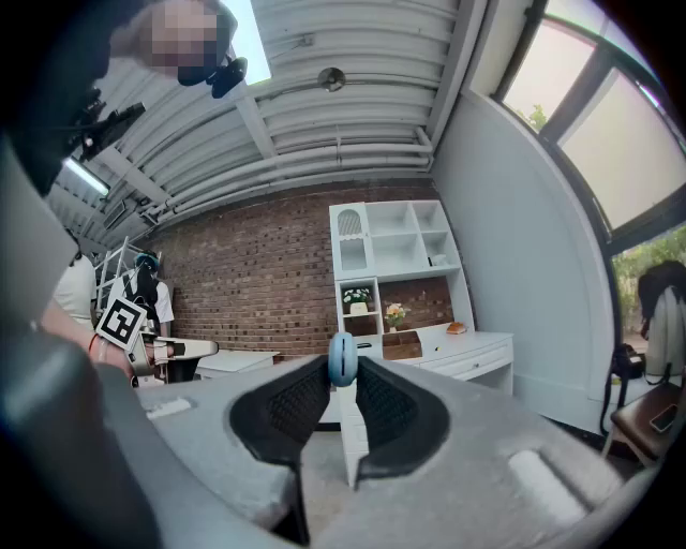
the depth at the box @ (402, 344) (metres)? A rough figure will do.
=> Maybe 0.73m.
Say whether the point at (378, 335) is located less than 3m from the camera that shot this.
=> Yes.
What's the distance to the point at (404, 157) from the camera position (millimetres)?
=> The point at (404, 157) sits about 1479mm away.
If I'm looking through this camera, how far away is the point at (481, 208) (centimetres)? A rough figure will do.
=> It's about 108cm away.
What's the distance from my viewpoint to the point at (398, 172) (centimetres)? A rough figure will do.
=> The depth is 176cm.
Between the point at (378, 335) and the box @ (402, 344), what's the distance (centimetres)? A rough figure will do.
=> I'd say 47cm.
